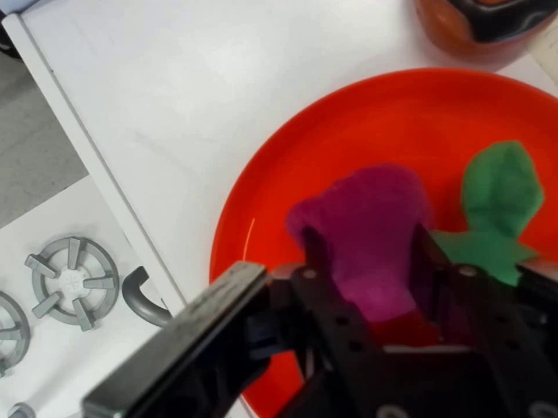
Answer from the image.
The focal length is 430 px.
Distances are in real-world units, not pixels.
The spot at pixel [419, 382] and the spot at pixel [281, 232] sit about 12.3 cm from each other.
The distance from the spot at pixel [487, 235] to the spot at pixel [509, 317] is 7.3 cm.
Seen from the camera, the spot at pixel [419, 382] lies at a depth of 7.9 cm.
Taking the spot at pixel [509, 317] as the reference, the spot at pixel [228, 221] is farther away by 9.0 cm.
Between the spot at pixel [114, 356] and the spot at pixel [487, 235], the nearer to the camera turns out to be the spot at pixel [487, 235].
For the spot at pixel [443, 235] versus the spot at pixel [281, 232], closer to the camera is the spot at pixel [443, 235].
